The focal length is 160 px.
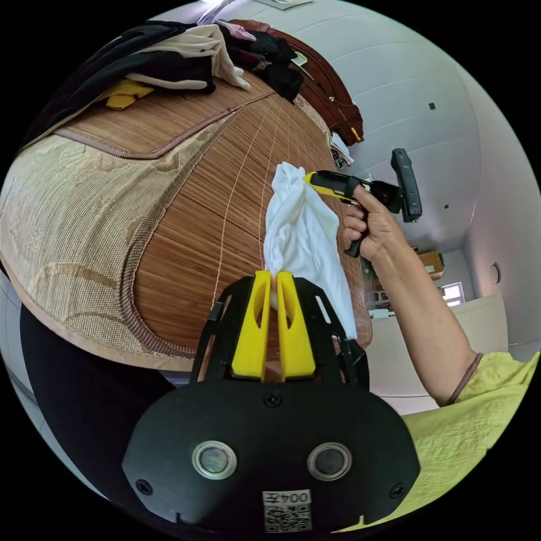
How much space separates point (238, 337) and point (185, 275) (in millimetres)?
81

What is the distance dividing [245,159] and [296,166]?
0.237 metres

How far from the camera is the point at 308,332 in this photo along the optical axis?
7.6cm

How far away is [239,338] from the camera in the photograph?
72mm

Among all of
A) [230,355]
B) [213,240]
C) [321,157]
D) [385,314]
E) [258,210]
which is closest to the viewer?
[230,355]

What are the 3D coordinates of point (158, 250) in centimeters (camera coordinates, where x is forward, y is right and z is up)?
(11.0, -9.3, 2.1)

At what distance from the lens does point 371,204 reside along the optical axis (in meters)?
0.183

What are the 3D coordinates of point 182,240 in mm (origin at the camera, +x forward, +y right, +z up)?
(130, -82, 33)

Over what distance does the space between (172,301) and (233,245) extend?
0.094 meters

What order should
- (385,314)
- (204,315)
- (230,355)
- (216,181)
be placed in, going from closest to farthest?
(230,355)
(204,315)
(216,181)
(385,314)

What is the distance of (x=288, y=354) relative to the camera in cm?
6.7

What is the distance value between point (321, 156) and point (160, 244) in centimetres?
98.0

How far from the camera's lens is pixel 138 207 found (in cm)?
10.2

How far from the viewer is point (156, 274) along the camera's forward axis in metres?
0.105

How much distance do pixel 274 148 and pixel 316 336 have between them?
47.2 cm

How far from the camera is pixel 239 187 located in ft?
0.742

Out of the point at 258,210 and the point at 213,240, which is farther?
the point at 258,210

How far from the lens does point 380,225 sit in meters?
0.182

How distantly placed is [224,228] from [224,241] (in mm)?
20

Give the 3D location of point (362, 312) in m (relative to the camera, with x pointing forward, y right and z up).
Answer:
(0.500, 0.316, -0.127)

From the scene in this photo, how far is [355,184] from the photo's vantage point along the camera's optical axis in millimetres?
188

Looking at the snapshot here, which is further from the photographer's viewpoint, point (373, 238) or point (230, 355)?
point (373, 238)
